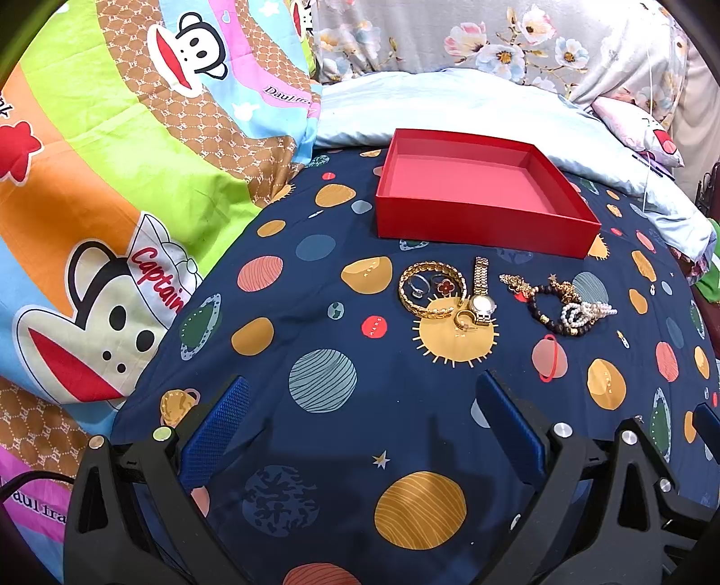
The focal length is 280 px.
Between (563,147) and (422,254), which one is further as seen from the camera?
(563,147)

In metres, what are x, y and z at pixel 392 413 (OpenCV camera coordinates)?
(0.021, 0.080, 0.169)

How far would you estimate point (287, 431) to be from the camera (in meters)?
0.16

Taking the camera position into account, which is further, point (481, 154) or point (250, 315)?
point (481, 154)

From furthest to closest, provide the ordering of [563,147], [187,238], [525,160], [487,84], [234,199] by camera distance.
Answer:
[487,84]
[563,147]
[525,160]
[234,199]
[187,238]

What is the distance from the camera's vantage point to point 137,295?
0.21m

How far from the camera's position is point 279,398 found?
18.0cm

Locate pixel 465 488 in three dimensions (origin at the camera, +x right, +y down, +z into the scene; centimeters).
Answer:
(6.5, 12.1, 12.9)

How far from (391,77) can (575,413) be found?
3.879 feet

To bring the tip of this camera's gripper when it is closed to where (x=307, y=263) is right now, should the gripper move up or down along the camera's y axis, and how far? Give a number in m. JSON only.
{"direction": "up", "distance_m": 0.064}

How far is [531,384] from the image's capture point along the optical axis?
6.62 inches

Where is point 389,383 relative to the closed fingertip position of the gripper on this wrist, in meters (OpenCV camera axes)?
(0.020, 0.028, 0.053)

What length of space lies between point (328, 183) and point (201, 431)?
0.37 metres

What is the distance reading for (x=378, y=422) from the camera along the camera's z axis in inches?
6.54

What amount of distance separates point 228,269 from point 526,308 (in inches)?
11.70

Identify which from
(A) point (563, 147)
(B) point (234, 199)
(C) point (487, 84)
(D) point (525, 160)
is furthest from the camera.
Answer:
(C) point (487, 84)

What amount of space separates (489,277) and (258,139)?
0.43 m

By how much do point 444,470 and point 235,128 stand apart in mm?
521

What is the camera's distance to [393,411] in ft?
0.56

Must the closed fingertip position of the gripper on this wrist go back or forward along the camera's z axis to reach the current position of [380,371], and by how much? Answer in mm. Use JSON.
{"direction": "forward", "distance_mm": 60}

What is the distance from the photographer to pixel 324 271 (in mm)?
259

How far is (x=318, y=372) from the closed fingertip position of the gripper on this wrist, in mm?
71

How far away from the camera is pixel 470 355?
0.19 meters

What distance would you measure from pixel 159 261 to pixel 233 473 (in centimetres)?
21.0

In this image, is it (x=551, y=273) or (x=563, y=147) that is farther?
(x=563, y=147)

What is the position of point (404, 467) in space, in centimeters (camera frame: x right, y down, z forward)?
(2.7, 10.8, 14.4)

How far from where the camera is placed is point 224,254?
29.8 cm
